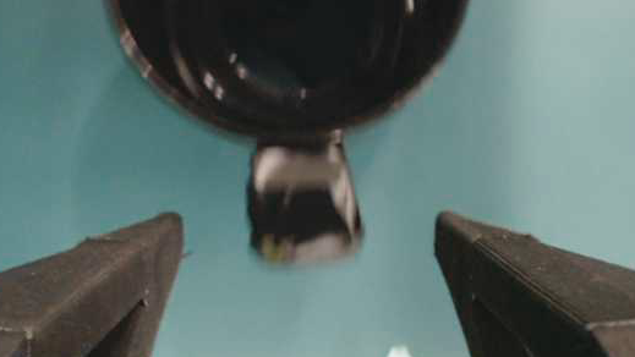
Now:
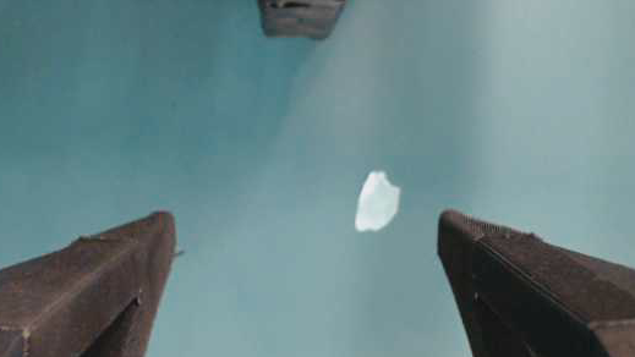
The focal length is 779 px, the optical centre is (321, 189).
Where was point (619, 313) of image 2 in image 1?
on the gripper
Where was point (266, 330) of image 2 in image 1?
out of view
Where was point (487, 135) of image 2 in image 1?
hidden
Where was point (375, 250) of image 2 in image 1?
out of view
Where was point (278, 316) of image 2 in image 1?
out of view
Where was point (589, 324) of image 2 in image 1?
on the gripper
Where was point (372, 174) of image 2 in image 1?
[393, 346]
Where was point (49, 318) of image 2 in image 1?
on the gripper
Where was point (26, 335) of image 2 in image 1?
on the gripper
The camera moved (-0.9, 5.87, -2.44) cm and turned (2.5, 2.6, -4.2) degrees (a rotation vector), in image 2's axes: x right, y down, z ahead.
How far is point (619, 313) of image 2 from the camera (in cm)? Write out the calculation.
Match in image 1: it moves with the camera, so can't triangulate
Depth ≈ 10.0 cm
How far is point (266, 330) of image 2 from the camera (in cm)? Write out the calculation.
Match in image 1: out of view, so can't triangulate
Depth ≈ 23.4 cm
